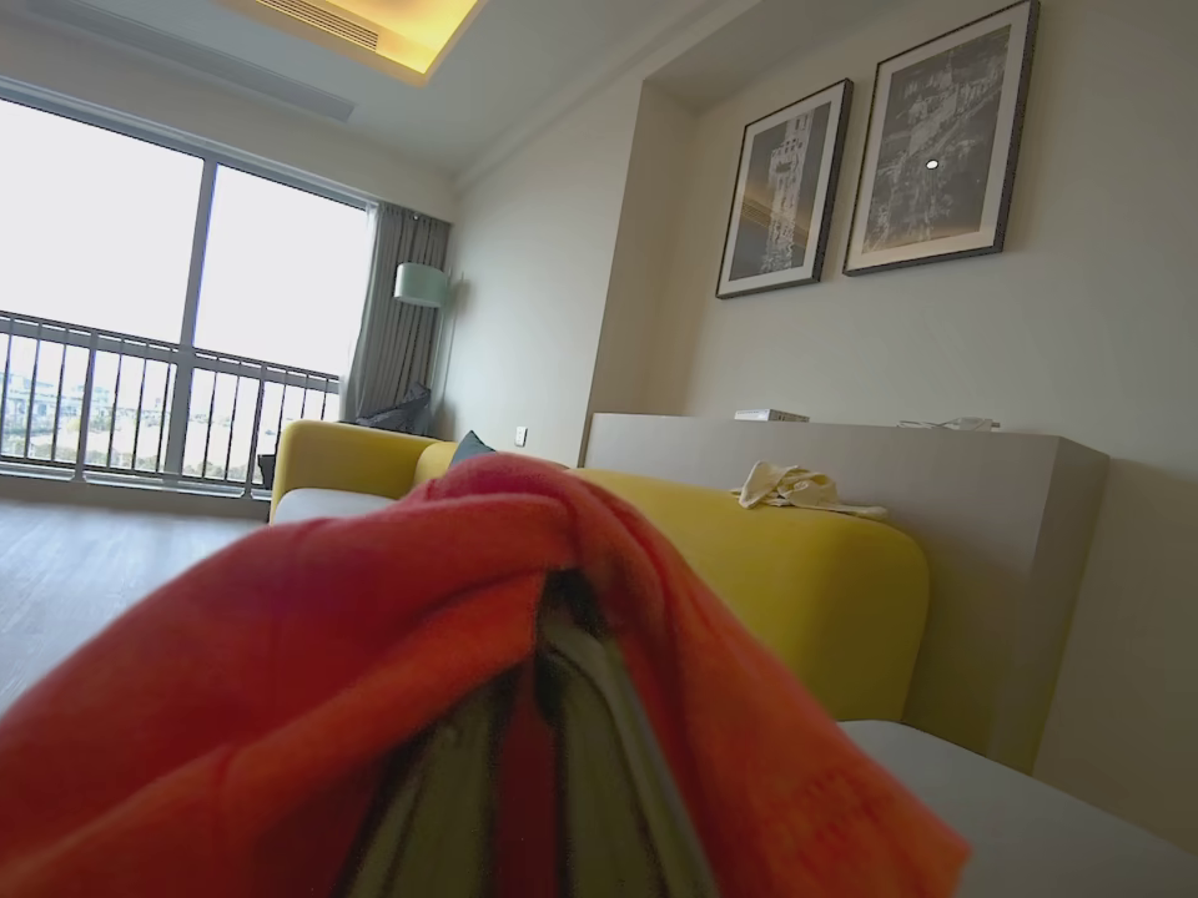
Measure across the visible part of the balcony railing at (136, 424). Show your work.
Actual size ≈ 71.1 cm
Endpoints: (127, 475), (152, 339)
Size in pixels = √((152 − 127)² + (475 − 339)²) = 138 px
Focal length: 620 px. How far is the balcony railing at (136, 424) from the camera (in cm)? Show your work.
Depth = focal length × actual size / size in pixels = 620 × 71.1 / 138 = 319.4 cm
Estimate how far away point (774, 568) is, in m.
1.054
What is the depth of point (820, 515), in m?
1.101
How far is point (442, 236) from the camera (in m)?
3.657
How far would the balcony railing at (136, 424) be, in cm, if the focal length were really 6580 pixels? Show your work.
Depth = focal length × actual size / size in pixels = 6580 × 71.1 / 138 = 3390.1 cm
